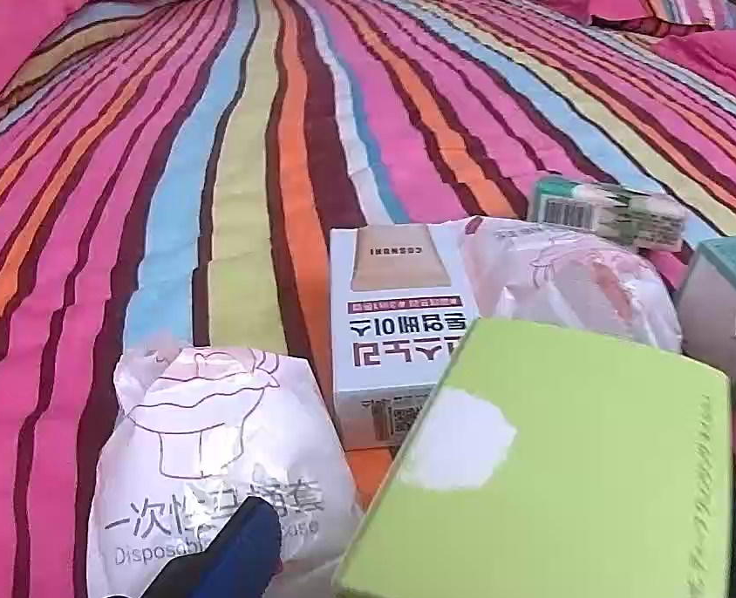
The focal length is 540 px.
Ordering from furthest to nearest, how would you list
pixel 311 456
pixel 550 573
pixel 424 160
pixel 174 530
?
pixel 424 160, pixel 311 456, pixel 174 530, pixel 550 573

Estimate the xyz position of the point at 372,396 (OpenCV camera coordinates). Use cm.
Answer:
(0.1, 2.6, 14.4)

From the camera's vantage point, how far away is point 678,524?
5.5 cm

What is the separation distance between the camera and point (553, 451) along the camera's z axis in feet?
0.22

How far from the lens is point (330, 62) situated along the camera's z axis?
1.652 ft

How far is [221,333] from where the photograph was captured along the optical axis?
0.670 ft

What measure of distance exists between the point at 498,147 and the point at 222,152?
0.18 meters

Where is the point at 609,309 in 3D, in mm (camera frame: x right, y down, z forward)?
(69, 2, 143)

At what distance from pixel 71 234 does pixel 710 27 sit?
40.60 inches

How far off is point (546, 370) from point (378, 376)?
0.235 feet

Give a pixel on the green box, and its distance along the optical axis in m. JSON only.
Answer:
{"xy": [546, 531], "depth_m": 0.058}

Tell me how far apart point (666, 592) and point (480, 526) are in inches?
0.96

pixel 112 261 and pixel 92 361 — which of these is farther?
pixel 112 261

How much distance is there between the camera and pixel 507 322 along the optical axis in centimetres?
9.2

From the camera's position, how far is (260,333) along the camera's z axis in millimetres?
203

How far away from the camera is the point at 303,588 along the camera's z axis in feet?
0.37

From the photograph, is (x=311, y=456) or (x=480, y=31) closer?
(x=311, y=456)

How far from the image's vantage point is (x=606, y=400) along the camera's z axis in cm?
7.3
